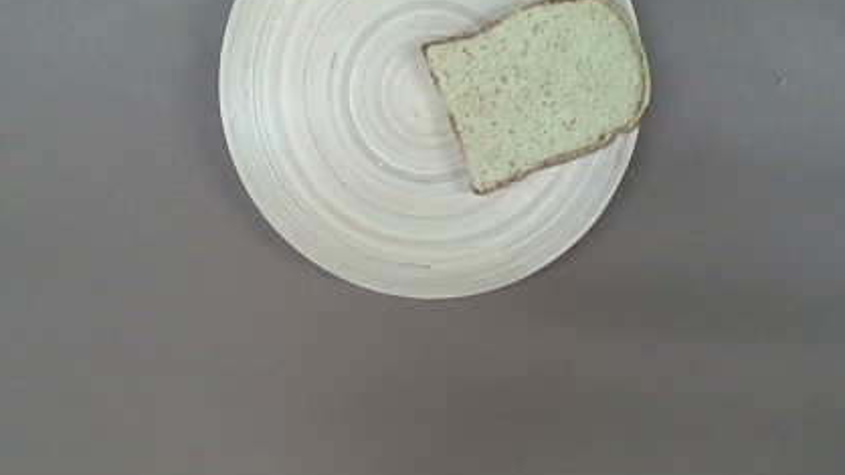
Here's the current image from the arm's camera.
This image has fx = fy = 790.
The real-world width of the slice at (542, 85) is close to 0.140 m.
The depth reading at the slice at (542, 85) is 0.551 m.
